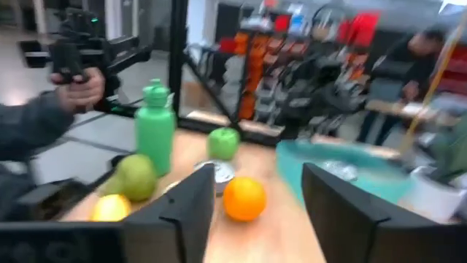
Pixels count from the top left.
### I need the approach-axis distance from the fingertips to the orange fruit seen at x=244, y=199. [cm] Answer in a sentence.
The orange fruit seen at x=244, y=199 lies ahead of the gripper tips, along the gripper axis, by 22.7 centimeters.

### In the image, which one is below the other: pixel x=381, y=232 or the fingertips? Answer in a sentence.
In the image, pixel x=381, y=232 is below the fingertips.

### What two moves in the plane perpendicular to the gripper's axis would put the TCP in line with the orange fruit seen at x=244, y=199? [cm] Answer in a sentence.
Move the gripper 0.5 centimeters to the right and 18.3 centimeters down.

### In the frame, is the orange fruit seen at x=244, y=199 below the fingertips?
Yes.

